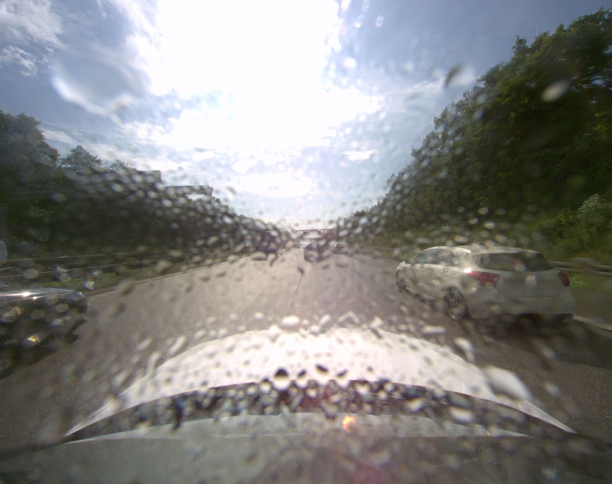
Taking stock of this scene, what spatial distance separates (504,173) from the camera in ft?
51.8

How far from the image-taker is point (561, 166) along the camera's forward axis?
44.6ft

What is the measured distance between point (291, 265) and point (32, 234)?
36.6m

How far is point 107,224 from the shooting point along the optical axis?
3960 cm

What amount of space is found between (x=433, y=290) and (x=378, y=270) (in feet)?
22.4

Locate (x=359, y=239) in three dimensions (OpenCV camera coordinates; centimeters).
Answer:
(1321, -14, 6114)

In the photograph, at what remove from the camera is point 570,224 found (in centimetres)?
1195

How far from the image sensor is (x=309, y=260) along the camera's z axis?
1823cm

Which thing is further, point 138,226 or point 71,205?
point 138,226

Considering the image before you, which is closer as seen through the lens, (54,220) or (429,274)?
(429,274)

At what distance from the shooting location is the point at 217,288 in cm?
769

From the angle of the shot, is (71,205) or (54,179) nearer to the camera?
(54,179)

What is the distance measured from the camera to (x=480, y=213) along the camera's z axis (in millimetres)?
19743

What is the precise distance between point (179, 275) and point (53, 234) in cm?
3664

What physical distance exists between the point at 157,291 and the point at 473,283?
8.38m

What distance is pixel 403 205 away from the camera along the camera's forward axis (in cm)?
3821

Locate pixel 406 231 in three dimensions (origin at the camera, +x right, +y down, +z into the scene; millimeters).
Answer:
(15290, -1479, 36539)

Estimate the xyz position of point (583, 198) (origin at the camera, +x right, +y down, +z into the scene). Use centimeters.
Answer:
(1507, -230, 1262)

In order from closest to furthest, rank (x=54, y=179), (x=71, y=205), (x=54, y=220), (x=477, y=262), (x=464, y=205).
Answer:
(x=477, y=262)
(x=464, y=205)
(x=54, y=179)
(x=54, y=220)
(x=71, y=205)

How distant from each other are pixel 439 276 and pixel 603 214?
41.6ft

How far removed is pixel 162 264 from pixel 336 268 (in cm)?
927

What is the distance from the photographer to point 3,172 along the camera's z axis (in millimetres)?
24232

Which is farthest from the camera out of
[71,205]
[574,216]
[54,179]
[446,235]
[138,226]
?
[138,226]
